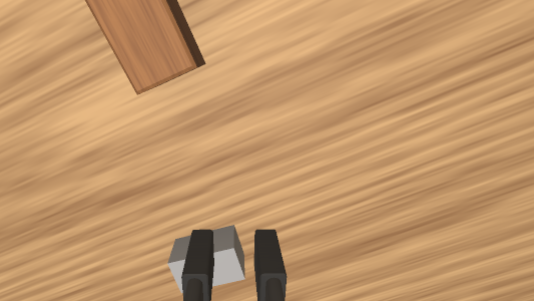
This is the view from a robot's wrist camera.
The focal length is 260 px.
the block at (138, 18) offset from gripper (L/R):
1.5 inches to the left
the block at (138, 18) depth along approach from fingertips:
0.2 inches
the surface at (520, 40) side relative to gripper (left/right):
right
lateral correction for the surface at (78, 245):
4.3 inches to the left
